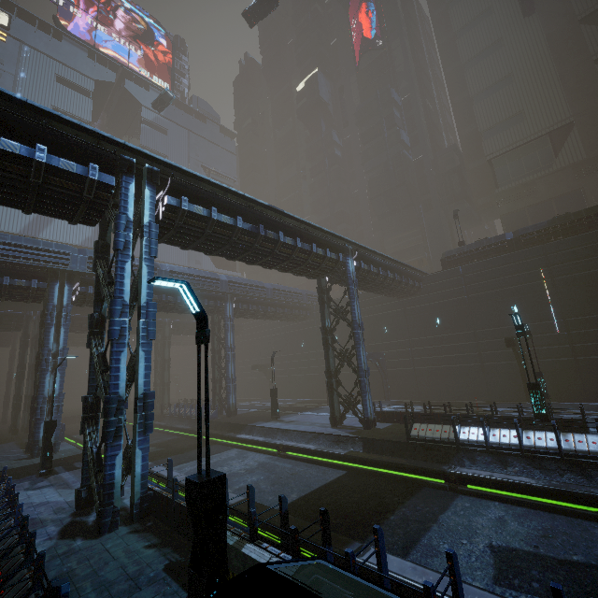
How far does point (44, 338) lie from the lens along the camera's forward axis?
19.8m

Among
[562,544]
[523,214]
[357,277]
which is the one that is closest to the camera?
[562,544]

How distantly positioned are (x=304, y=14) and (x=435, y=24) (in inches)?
1261

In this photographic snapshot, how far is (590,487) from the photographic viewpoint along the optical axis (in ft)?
30.9

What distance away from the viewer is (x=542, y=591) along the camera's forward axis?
6.47m

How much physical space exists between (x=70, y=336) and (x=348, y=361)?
45432 millimetres

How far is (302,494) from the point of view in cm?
1244

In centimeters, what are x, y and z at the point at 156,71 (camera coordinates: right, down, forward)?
(-2864, -4573, 6009)

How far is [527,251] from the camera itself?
24.2 metres

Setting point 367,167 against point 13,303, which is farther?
point 367,167

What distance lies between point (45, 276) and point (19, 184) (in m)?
14.3

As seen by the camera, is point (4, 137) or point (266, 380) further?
point (266, 380)

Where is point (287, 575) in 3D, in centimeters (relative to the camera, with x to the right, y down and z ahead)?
(-19, 444, 481)

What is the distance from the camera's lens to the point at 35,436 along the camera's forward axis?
1845 centimetres

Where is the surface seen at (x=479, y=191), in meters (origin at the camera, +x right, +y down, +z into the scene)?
(26.47, -15.80, 43.78)

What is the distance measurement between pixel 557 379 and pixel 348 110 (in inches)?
2256

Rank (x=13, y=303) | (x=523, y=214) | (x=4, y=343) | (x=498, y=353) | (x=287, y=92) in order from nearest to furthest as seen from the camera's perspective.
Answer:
(x=498, y=353) → (x=13, y=303) → (x=523, y=214) → (x=4, y=343) → (x=287, y=92)

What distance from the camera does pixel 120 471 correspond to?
28.7 ft

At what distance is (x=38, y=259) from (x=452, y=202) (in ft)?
165

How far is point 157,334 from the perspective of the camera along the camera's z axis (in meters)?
42.1

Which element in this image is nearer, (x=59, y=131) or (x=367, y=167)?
(x=59, y=131)

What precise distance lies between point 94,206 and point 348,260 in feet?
48.1

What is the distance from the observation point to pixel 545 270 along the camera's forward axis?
2333cm
